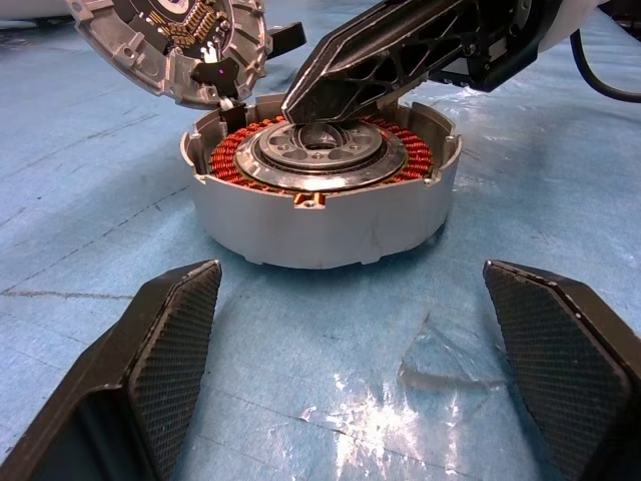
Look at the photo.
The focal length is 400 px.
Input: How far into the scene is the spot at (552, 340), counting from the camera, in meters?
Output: Its depth is about 0.074 meters.
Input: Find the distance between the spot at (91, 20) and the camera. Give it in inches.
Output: Maybe 4.5 inches.
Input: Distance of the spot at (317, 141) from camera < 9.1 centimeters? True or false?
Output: False
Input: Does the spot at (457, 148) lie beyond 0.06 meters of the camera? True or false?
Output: True
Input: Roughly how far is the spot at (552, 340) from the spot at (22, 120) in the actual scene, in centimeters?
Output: Around 29.7 centimeters, point to point.
